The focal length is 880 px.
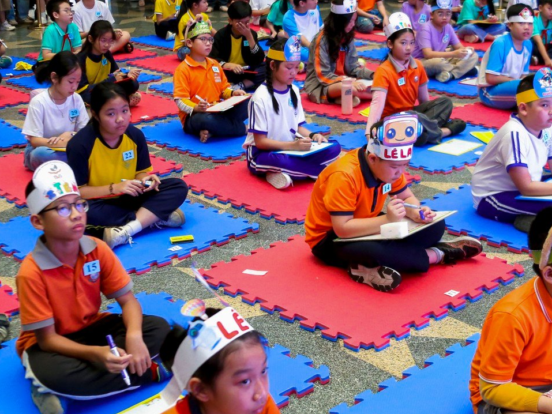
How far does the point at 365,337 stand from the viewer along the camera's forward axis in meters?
5.06

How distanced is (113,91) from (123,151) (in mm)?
545

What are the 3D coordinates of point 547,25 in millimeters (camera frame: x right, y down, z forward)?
(3767, -2527, 11890)

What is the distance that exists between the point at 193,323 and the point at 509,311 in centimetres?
153

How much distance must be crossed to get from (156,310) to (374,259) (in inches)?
55.7

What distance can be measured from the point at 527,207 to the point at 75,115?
4.09m

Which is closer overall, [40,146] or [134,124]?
[40,146]

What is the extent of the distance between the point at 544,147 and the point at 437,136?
242 centimetres

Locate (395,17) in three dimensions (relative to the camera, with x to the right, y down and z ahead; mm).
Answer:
(1204, -1913, 8754)

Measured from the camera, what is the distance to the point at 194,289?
5.87m

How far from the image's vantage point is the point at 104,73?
9.87 meters

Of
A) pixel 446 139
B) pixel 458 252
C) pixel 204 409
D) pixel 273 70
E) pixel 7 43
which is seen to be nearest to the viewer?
pixel 204 409

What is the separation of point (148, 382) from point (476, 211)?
3395 millimetres

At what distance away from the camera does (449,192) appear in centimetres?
750

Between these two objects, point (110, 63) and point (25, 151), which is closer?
point (25, 151)

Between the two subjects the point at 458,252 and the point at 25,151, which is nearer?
the point at 458,252

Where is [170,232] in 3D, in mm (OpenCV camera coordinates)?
(-803, 197, 6822)

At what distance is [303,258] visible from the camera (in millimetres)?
6177

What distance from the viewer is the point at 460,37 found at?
13808 mm

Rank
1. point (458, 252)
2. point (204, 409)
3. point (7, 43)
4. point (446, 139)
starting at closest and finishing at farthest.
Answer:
point (204, 409) < point (458, 252) < point (446, 139) < point (7, 43)

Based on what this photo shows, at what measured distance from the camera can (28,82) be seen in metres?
11.7

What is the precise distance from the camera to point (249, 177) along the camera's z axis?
8007 mm

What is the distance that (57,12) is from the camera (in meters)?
10.4
